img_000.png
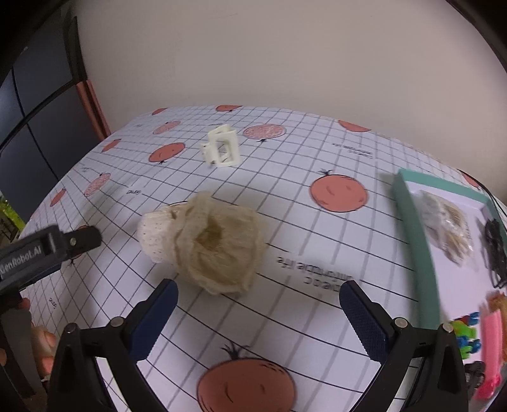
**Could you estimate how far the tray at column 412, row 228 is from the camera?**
~14.6 cm.

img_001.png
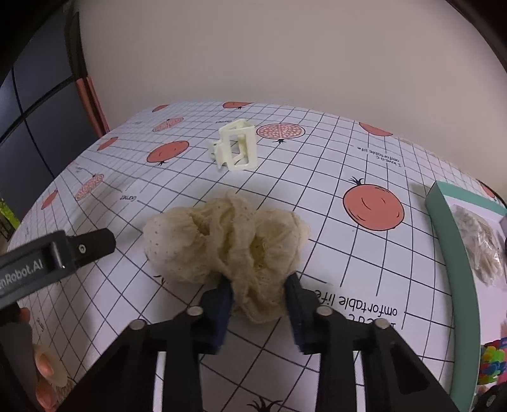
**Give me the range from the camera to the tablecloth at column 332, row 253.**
~13.7 cm.

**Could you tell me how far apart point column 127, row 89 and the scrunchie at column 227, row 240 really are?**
~98.6 cm.

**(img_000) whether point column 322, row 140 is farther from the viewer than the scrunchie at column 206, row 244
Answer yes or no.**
Yes.

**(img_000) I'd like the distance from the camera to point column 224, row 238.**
~14.6 cm.

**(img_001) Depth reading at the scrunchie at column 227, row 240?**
~10.5 cm.

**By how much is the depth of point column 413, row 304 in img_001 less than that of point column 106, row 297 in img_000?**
4.4 cm.

